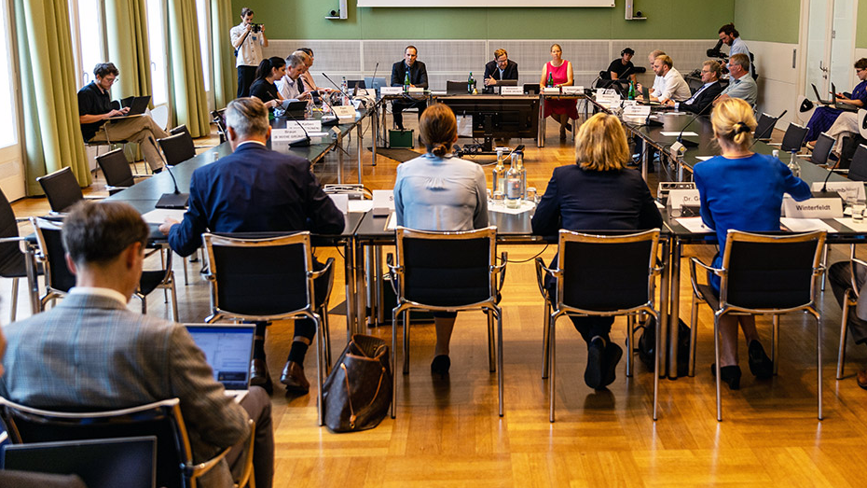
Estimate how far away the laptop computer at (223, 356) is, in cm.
258.8
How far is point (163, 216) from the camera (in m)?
4.363
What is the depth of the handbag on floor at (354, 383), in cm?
383.8
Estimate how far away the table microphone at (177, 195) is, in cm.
469.5
